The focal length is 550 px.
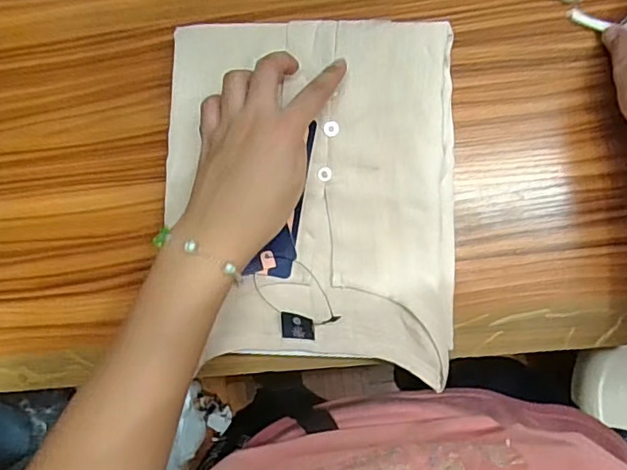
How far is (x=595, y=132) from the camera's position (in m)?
0.433

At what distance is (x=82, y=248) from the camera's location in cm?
46.4

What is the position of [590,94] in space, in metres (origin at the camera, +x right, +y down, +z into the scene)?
(0.216, -0.110, 0.433)

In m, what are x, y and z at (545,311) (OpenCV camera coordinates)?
(0.180, 0.059, 0.431)

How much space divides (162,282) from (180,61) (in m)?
0.196

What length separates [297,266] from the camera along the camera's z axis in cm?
41.2

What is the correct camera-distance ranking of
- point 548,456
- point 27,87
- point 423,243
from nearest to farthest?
point 548,456
point 423,243
point 27,87

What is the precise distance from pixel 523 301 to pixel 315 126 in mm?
211

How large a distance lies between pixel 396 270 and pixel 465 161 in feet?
0.348

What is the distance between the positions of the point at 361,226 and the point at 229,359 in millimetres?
145

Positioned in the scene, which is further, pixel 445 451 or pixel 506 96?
pixel 506 96

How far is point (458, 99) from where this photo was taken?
438 millimetres

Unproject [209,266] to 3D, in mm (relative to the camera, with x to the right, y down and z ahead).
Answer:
(-60, 18, 321)

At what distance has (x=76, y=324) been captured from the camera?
0.464 meters

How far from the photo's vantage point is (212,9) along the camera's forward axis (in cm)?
45.9

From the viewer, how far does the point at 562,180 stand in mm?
431

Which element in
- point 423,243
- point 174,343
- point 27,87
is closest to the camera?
point 174,343

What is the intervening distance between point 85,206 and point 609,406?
32.26 inches

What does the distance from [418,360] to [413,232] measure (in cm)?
9.6

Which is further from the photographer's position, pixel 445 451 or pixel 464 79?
pixel 464 79

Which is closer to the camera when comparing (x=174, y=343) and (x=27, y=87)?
(x=174, y=343)

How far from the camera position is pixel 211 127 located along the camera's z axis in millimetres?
369

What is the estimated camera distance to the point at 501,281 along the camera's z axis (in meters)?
0.434
